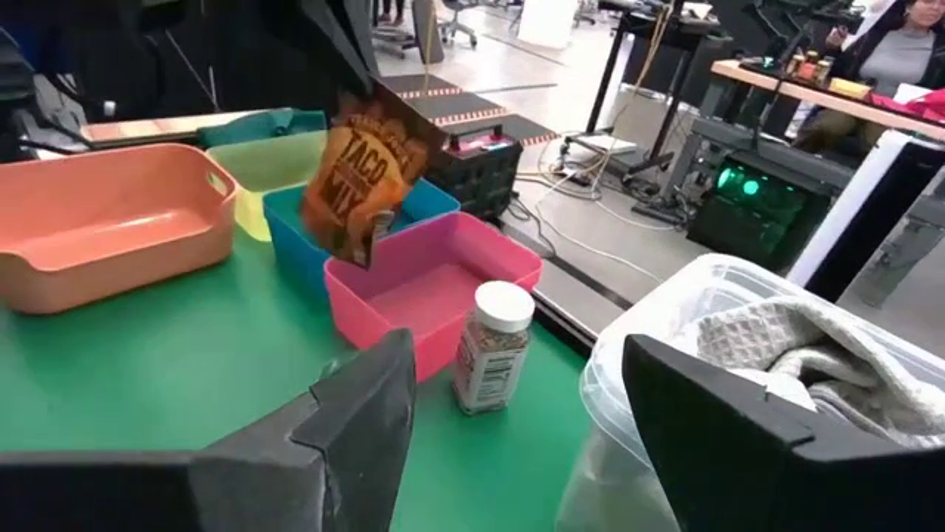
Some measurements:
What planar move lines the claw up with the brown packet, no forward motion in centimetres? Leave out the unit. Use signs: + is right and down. -7.1, -2.2
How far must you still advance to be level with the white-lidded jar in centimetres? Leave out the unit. 21.7
